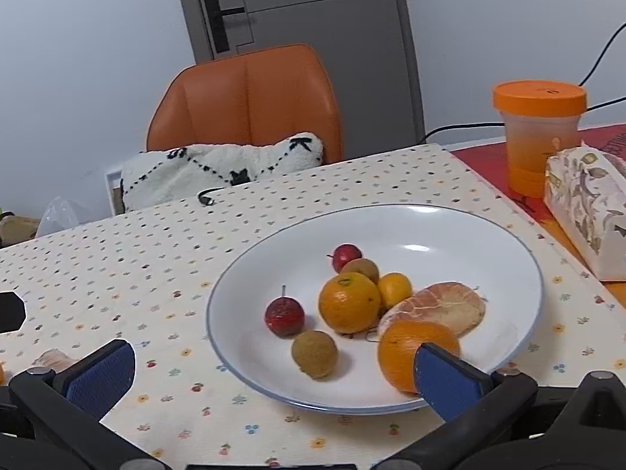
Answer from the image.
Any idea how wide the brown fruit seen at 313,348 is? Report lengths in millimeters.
Maybe 23 millimeters.

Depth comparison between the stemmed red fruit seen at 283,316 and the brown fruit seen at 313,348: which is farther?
I'd go with the stemmed red fruit.

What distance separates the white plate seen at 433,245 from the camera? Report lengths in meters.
I'd say 0.310 meters.

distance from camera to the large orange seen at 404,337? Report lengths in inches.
Maybe 8.0 inches.

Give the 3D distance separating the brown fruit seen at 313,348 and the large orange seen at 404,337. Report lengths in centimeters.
Straight line: 5.3 centimeters.

